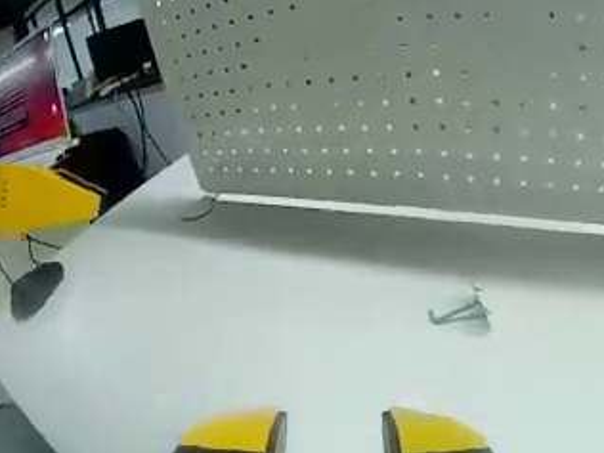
### How far is the spot at pixel <585, 281> located from the spot at pixel <169, 404> in mm? No need to be exact.
353mm

### Need depth of the spot at pixel <478, 375> from the camera. Report lengths in mm. No need to be exact.
242mm

### Based on this photo, what's the distance between the spot at pixel <478, 375> and the spot at pixel <440, 130> in mm? No need to be exact.
216mm

### Work out how much farther the spot at pixel <304, 39> lies from the camera than the spot at pixel <169, 404> does. Report lengths in mm. No need to be exact.
76mm

